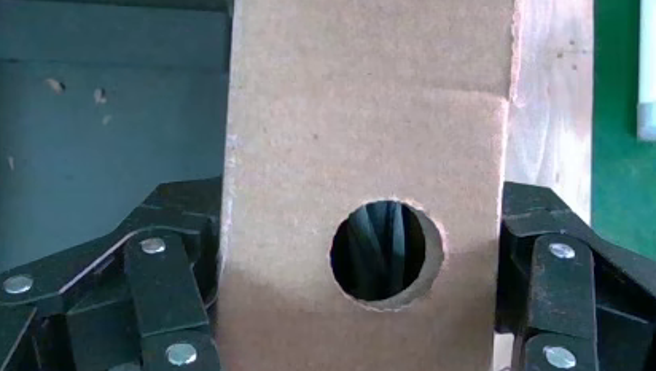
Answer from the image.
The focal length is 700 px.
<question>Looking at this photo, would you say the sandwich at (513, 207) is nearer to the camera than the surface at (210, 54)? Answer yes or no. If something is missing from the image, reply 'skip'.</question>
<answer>skip</answer>
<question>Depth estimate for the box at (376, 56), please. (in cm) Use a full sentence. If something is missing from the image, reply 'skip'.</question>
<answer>The box at (376, 56) sits 12 cm from the camera.</answer>
